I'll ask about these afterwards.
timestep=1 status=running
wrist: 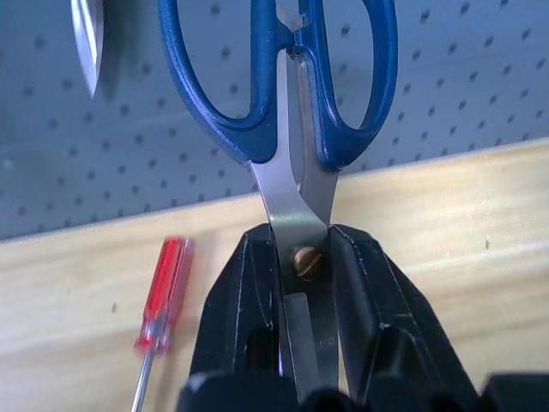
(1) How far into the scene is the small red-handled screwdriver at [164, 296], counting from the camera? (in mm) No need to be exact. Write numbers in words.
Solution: two hundred forty millimetres
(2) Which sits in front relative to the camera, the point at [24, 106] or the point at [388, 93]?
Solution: the point at [388, 93]
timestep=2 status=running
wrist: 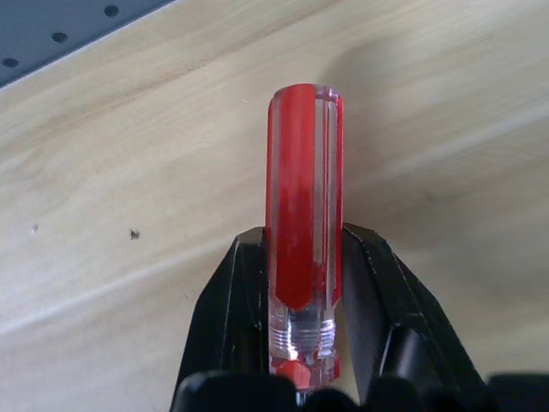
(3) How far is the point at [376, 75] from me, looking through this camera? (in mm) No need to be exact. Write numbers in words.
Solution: one hundred twenty millimetres
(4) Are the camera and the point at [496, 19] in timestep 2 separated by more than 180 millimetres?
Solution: no
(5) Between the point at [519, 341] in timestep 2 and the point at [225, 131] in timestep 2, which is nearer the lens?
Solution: the point at [519, 341] in timestep 2
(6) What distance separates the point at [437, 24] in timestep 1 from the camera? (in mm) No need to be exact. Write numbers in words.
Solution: two hundred six millimetres
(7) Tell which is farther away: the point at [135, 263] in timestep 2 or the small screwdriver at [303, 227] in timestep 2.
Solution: the point at [135, 263] in timestep 2
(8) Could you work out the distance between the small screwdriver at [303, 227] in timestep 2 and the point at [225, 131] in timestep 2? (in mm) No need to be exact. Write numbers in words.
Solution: fifty-nine millimetres
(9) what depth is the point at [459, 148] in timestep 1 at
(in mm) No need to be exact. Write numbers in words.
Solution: two hundred ninety-one millimetres
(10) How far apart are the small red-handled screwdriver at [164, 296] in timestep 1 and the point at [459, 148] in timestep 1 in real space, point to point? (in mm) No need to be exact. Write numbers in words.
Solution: two hundred seventy-one millimetres
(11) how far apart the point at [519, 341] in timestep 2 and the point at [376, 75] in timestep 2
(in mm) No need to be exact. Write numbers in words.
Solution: ninety-seven millimetres
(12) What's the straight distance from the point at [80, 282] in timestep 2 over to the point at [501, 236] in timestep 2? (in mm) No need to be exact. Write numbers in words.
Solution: one hundred fifty-eight millimetres
